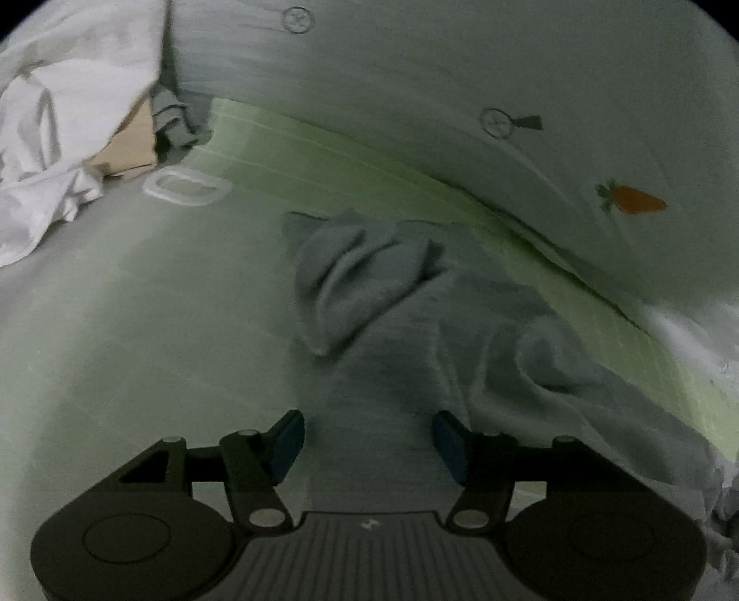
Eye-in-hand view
How much distance separates the camera from the point at (342,93)?
Around 22.2 centimetres
Checking: how far is the point at (505,187) from my camera right now?
Around 24.3 centimetres
Estimate the camera's range to the point at (269,97).
Around 24.0 centimetres
Depth check: is the point at (543,90) in front of the point at (299,114) from the camera's point of view?
Yes
which is deeper the point at (266,80) or the point at (346,47)
The point at (266,80)
What's the 3D distance the point at (543,90) to the point at (269,97)?
Around 22.0 centimetres
